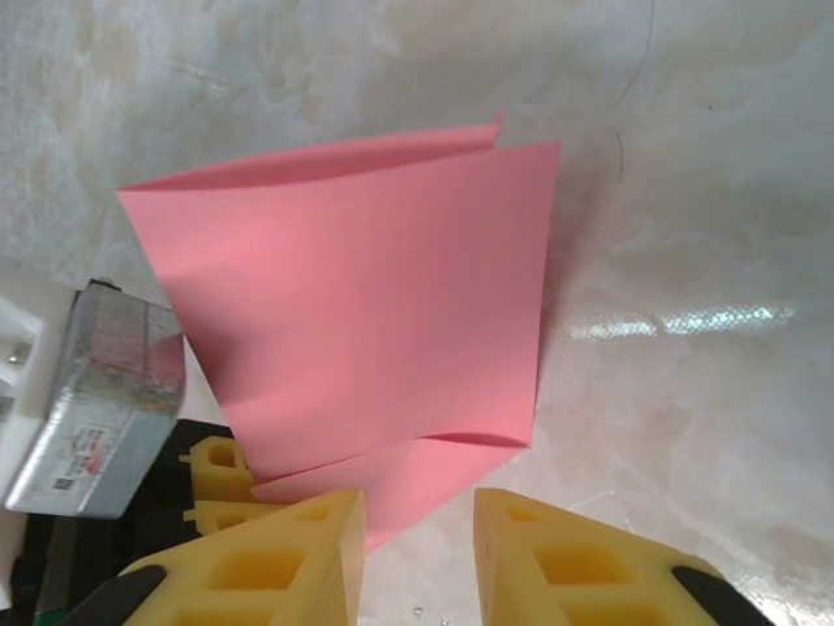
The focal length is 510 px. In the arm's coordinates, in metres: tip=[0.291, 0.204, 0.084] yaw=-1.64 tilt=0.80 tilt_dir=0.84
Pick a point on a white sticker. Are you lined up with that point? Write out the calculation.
White sticker: pixel (67, 464)
Where the gripper would land if lowered vertically: (579, 437)
Error right in the image ≈ -0.060 m
Error up in the image ≈ 0.006 m (measured parallel to the ground, though from here the point appears below the landing spot)
Image right, in the arm's axes = (cos(yaw), sin(yaw)) = (cos(-1.64), sin(-1.64)) = (-0.069, -0.998)
Image up, in the arm's axes = (-sin(yaw), cos(yaw)) = (0.998, -0.069)
Move = error right × image right + error up × image up = -0.060 × (-0.069, -0.998) + 0.006 × (0.998, -0.069) = (0.010, 0.059) m
New position = tip + move = (0.291, 0.204) + (0.010, 0.059) = (0.301, 0.263) m
Length of the move = √(0.010² + 0.059²) = 0.060 m
Lined up (within 0.02 m)? 0.060 ≥ 0.02, so no
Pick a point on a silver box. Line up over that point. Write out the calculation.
Silver box: pixel (103, 378)
Where the gripper would land if lowered vertically: (579, 437)
Error right in the image ≈ -0.050 m
Error up in the image ≈ 0.024 m
Image right, in the arm's axes = (cos(yaw), sin(yaw)) = (cos(-1.64), sin(-1.64)) = (-0.069, -0.998)
Image up, in the arm's axes = (-sin(yaw), cos(yaw)) = (0.998, -0.069)
Move = error right × image right + error up × image up = -0.050 × (-0.069, -0.998) + 0.024 × (0.998, -0.069) = (0.027, 0.048) m
New position = tip + move = (0.291, 0.204) + (0.027, 0.048) = (0.318, 0.252) m
Length of the move = √(0.027² + 0.048²) = 0.055 m
Lined up before the move (within 0.02 m)? 0.055 ≥ 0.02, so no
